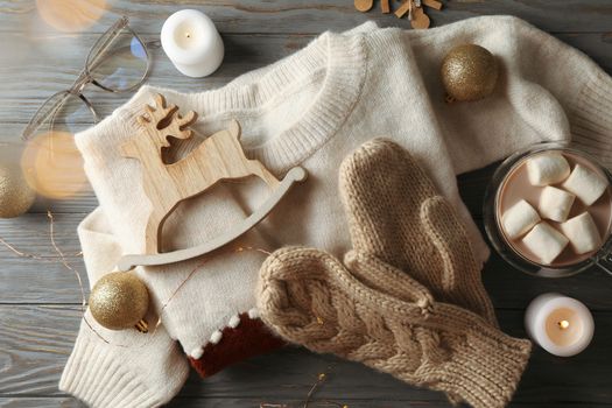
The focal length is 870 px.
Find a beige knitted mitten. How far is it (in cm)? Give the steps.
Location: (410, 225)
Opposite edges: (350, 155), (492, 323)
Apparent size = sqrt((492 - 350)**2 + (323 - 155)**2) = 220 px
Physical size ~ 18.6 cm
Distance from the camera = focal length * physical size / apparent size = 870 * 18.6 / 220 = 73.6 cm
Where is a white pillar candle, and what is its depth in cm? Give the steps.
Location: (192, 43)
Opposite edges: (174, 14), (210, 74)
Apparent size = sqrt((210 - 174)**2 + (74 - 14)**2) = 70 px
Physical size ~ 6.2 cm
Distance from the camera = focal length * physical size / apparent size = 870 * 6.2 / 70 = 77.1 cm
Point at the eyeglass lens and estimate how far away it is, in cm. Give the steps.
Location: (118, 61)
Opposite edges: (105, 88), (132, 32)
Apparent size = sqrt((132 - 105)**2 + (88 - 32)**2) = 62 px
Physical size ~ 5.8 cm
Distance from the camera = focal length * physical size / apparent size = 870 * 5.8 / 62 = 81.4 cm
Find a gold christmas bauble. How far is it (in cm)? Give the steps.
Location: (119, 301)
Opposite edges: (91, 311), (147, 290)
Apparent size = sqrt((147 - 91)**2 + (311 - 290)**2) = 60 px
Physical size ~ 5.0 cm
Distance from the camera = focal length * physical size / apparent size = 870 * 5.0 / 60 = 72.5 cm
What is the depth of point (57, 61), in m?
0.821
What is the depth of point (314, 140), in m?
0.747
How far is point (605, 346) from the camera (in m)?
0.784
